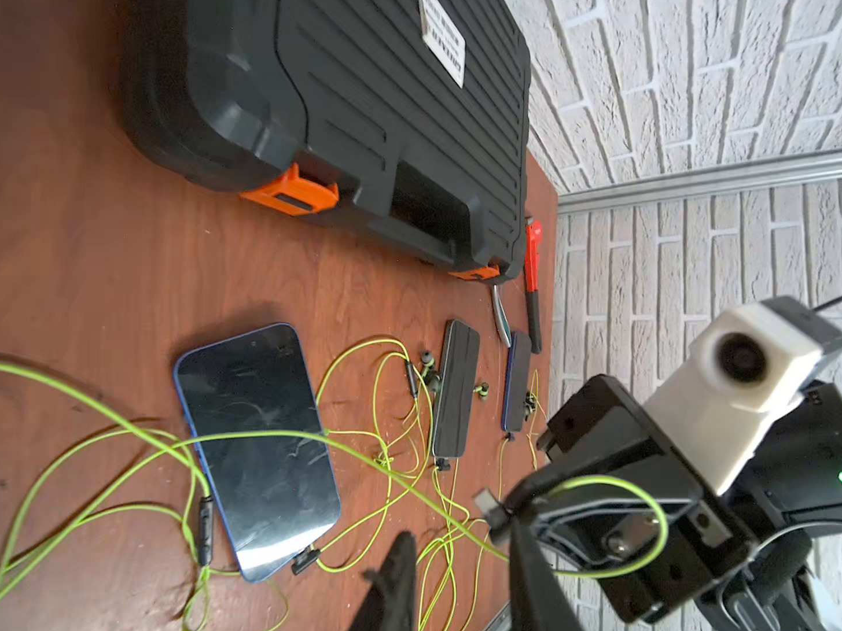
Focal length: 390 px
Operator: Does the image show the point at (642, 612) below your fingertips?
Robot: yes
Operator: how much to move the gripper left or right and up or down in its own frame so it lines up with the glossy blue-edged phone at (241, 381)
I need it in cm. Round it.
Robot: 14 cm left / 5 cm down
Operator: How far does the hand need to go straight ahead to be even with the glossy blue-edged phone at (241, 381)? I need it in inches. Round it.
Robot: 5 in
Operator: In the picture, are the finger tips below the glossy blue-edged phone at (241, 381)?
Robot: yes
